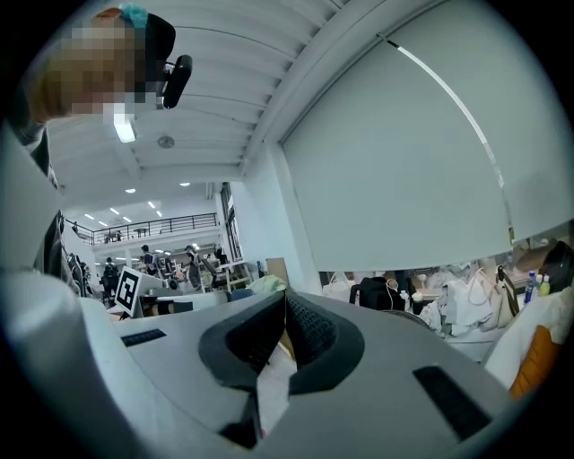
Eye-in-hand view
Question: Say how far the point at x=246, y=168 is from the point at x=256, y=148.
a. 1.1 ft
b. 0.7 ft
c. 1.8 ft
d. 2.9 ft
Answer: c

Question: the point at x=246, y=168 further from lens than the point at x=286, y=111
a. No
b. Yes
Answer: b

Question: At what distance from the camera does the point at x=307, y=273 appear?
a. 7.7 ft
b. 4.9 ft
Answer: b

